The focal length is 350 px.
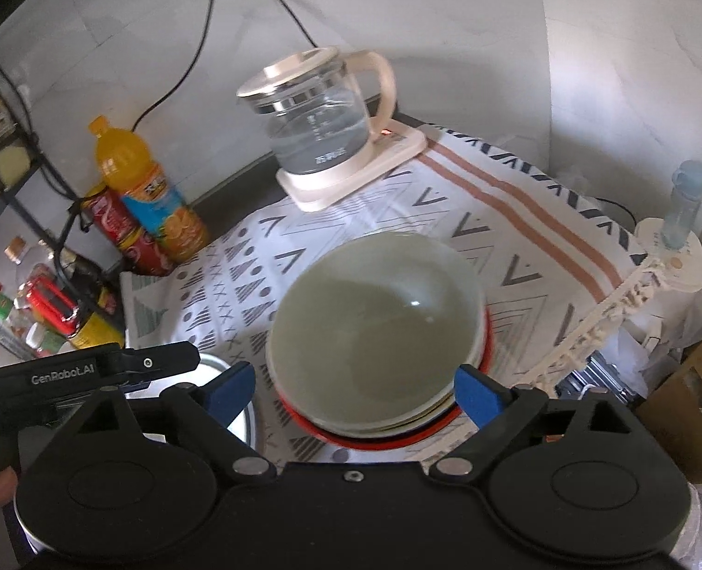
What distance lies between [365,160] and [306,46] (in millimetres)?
247

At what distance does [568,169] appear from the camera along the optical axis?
0.942 m

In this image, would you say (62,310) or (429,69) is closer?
(62,310)

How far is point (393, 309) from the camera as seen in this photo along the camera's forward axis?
0.293 m

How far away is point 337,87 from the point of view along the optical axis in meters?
0.403

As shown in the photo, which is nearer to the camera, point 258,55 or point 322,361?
point 322,361

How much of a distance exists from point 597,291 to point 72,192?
0.750 metres

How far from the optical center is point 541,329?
0.289m

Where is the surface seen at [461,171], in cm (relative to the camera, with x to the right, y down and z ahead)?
(15.8, -16.1, 45.7)

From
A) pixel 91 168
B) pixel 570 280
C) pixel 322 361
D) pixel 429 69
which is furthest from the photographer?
pixel 429 69

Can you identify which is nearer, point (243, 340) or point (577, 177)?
point (243, 340)

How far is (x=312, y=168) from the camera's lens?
46.4cm

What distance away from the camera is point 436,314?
0.269 m

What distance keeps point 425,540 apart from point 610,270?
37.2 centimetres

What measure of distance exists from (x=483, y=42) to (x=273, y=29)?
0.493 metres

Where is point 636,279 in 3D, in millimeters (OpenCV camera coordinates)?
(312, -6, 281)

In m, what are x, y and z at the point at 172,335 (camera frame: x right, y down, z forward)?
(-0.255, 0.072, 0.446)

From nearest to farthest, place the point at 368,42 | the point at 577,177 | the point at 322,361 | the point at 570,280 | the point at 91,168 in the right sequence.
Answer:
the point at 322,361 → the point at 570,280 → the point at 91,168 → the point at 368,42 → the point at 577,177

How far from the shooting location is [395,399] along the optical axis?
25.3cm

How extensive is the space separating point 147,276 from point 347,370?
0.416 m

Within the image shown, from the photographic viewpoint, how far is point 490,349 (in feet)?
0.704

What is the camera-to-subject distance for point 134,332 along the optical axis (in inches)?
16.78

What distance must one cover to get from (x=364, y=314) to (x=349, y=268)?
0.042m
